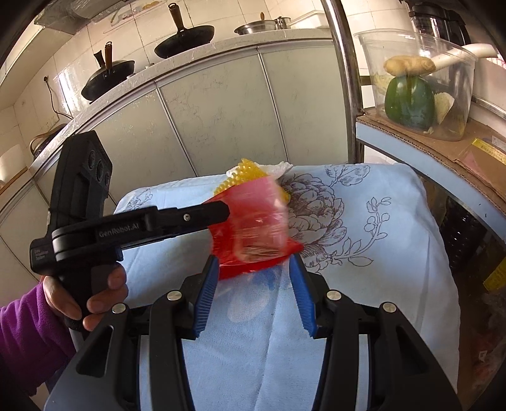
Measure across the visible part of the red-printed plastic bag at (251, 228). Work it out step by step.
Physical size ≈ 7.7 cm
Edges: (239, 184), (263, 268)
Apparent size = √((263 - 239)² + (268 - 184)²) = 87 px
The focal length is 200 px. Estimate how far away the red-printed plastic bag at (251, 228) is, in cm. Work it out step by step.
Distance from the camera = focal length · physical size / apparent size = 200 · 7.7 / 87 = 17.7 cm
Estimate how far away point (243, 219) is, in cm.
16.9
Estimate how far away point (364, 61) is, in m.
0.245
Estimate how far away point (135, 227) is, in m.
0.098
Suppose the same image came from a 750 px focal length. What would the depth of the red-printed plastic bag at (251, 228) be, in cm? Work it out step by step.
Distance from the camera = focal length · physical size / apparent size = 750 · 7.7 / 87 = 66.4 cm
